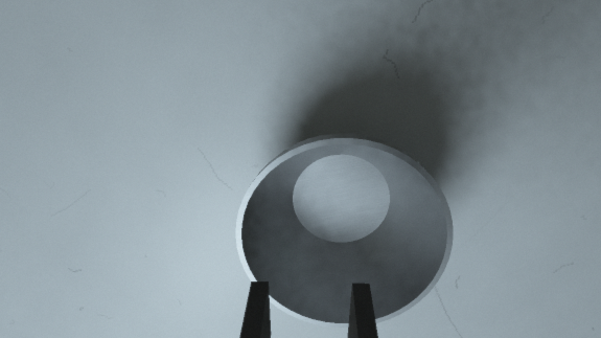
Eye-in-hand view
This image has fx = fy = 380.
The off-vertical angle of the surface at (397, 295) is 9 degrees.
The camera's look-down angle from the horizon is 68 degrees.
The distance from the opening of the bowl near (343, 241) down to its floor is 3 centimetres.
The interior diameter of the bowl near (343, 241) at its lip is 8 centimetres.
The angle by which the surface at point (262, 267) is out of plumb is 11 degrees.
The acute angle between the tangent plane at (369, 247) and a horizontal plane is 49 degrees.
